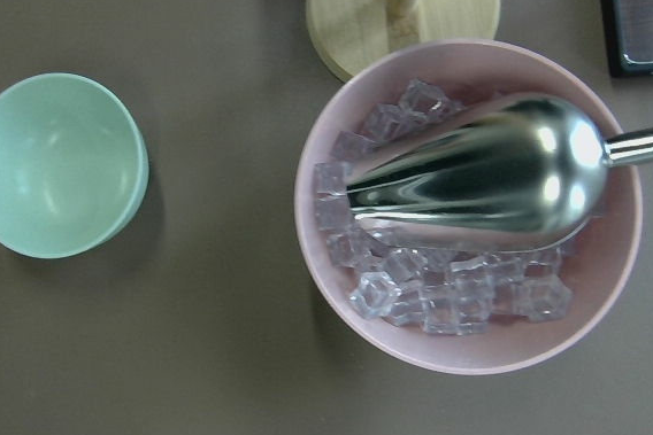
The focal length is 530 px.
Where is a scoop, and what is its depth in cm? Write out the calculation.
Pixel: (508, 177)
Edges: (511, 95), (511, 250)
Span in pixels = 250 - 95 = 155 px
Real span: about 9.3 cm
Distance from the camera = focal length * real span / span in pixels = 530 * 9.3 / 155 = 31.8 cm
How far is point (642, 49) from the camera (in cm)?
40.5
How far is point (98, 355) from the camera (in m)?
0.425
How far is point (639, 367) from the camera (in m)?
0.390
